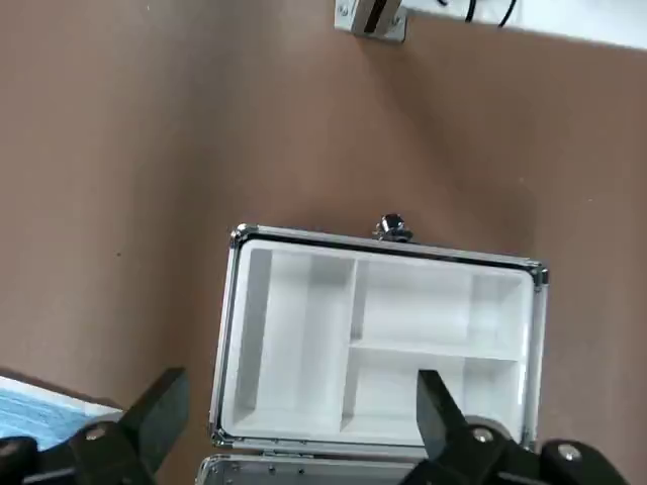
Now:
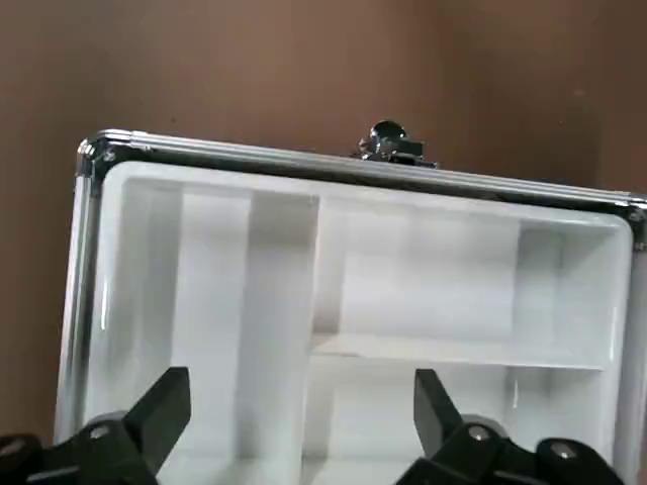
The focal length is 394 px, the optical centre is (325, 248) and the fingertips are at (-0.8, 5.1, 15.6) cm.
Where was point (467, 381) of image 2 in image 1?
[441, 366]
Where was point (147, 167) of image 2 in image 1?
[261, 242]
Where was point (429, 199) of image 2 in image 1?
[416, 261]
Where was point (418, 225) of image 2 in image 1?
[410, 275]
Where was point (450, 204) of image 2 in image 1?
[429, 264]
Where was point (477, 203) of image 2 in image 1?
[445, 263]
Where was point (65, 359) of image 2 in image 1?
[219, 356]
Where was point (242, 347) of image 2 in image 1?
[304, 344]
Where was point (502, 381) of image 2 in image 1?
[463, 367]
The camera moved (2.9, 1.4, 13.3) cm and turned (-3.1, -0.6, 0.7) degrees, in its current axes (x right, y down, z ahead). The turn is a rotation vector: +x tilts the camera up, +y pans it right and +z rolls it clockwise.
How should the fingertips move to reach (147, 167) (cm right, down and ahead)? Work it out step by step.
In image 1: (261, 242)
Lens distortion: small
Without the rotation = (261, 242) rotated by (3.1, 0.6, -0.7) degrees = (265, 221)
Disparity in x = 265 - 147 = 118 px
Pixels from centre = 265 - 325 = -60 px
Depth = (focal length * move right - pixels from centre * move ahead) / disparity = (394 * 2.9 - (-60) * 13.3) / 118 = (1142.6 - (-798)) / 118 = 1940.6 / 118 = 16.4 cm
Right of the camera = (x - centre x) * depth / focal length = (147 - 325) * 16.4 / 394 = -7.4 cm
Down from the camera = (y - centre y) * depth / focal length = (167 - 248) * 16.4 / 394 = -3.4 cm
Offset = (right, down, depth) - fingertips = (-7.4, -3.4, 16.4) - (-0.8, 5.1, 15.6) = (-6.6, -8.5, 0.8) cm
Is that point where the fingertips would close? no
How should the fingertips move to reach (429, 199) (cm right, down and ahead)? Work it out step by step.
In image 1: (416, 261)
Lens distortion: small
Without the rotation = (416, 261) rotated by (3.1, 0.6, -0.7) degrees = (420, 239)
Disparity in y = 239 - 199 = 40 px
Pixels from centre = 239 - 248 = -9 px
Depth = (focal length * move down - pixels from centre * move ahead) / disparity = (394 * 1.4 - (-9) * 13.3) / 40 = (551.6 - (-119.7)) / 40 = 671.3 / 40 = 16.8 cm
Right of the camera = (x - centre x) * depth / focal length = (429 - 325) * 16.8 / 394 = 4.4 cm
Down from the camera = (y - centre y) * depth / focal length = (199 - 248) * 16.8 / 394 = -2.1 cm
Offset = (right, down, depth) - fingertips = (4.4, -2.1, 16.8) - (-0.8, 5.1, 15.6) = (5.2, -7.2, 1.2) cm
Is that point where the fingertips would close? no
